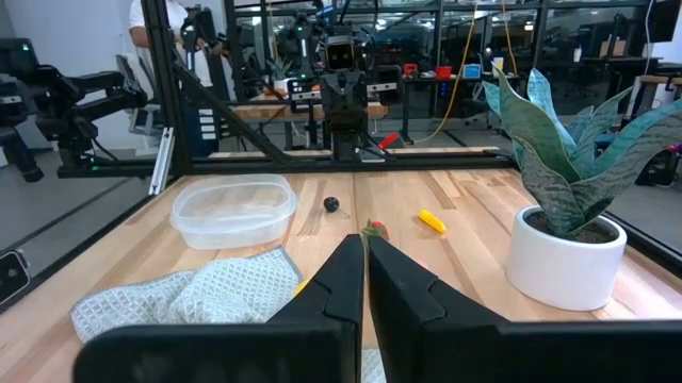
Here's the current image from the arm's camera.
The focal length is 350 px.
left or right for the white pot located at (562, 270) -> right
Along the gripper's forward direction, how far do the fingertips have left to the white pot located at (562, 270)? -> about 0.187 m
